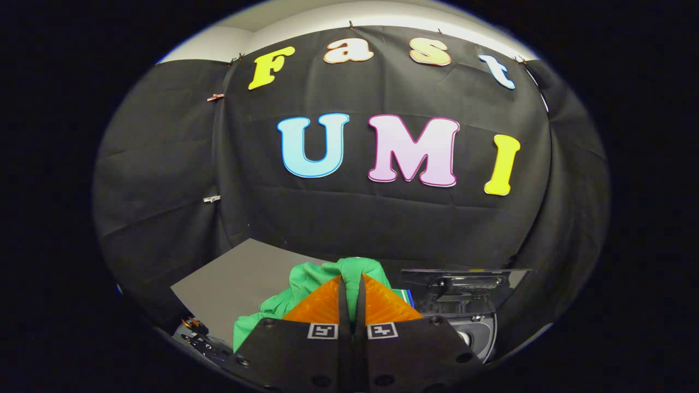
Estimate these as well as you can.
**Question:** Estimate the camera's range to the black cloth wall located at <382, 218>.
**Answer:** approximately 75.9 cm

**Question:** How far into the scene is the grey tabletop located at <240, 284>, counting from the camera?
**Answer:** approximately 28.8 cm

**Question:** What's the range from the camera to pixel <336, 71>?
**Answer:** approximately 56.2 cm

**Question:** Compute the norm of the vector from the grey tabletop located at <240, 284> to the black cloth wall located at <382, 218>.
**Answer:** approximately 60.9 cm

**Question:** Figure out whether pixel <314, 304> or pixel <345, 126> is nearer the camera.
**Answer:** pixel <314, 304>

